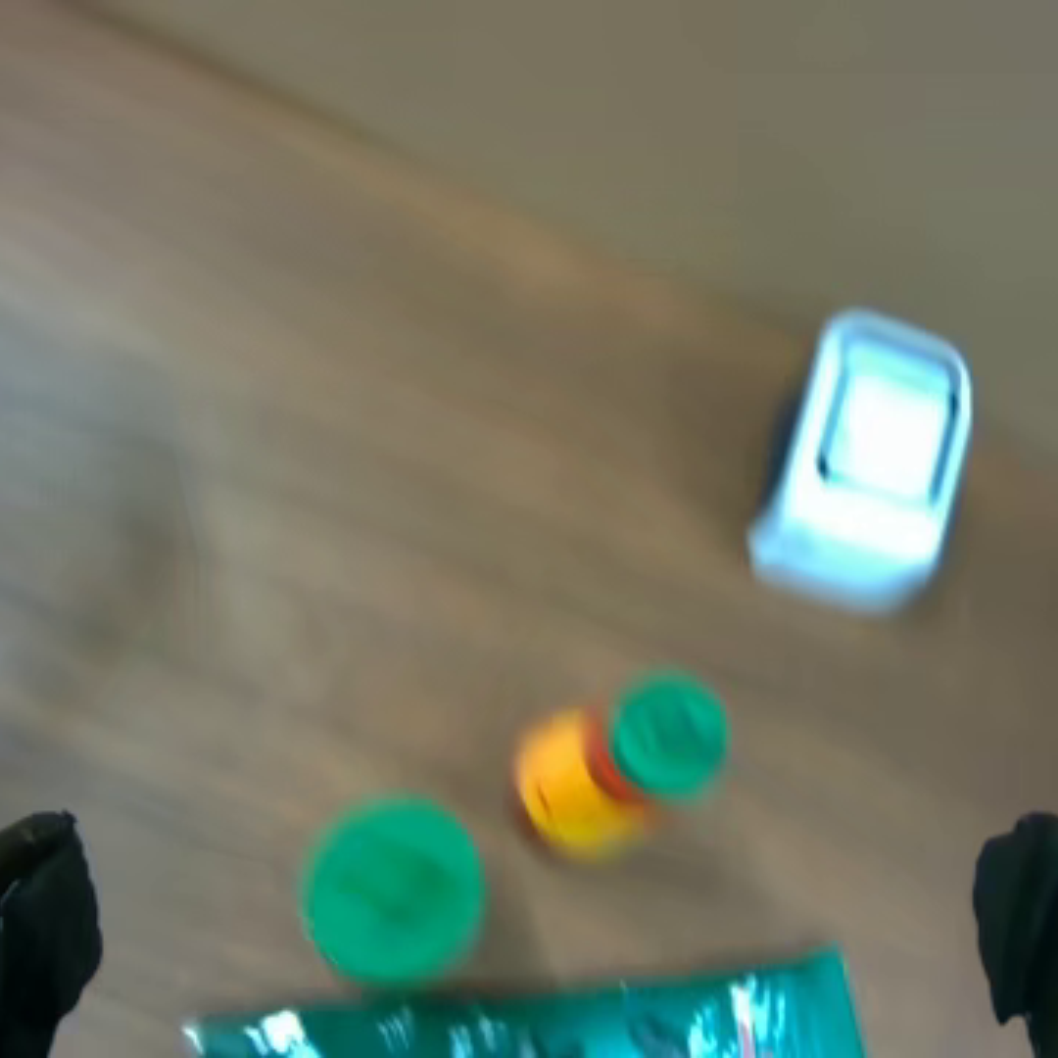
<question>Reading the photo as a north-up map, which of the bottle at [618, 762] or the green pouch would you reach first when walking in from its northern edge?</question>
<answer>the bottle</answer>
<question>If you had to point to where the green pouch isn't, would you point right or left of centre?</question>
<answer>left</answer>
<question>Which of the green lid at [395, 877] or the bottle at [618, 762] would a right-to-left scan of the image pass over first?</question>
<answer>the bottle</answer>
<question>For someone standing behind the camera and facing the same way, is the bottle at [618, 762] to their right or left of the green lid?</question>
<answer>right</answer>
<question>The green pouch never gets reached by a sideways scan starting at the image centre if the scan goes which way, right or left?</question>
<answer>left</answer>
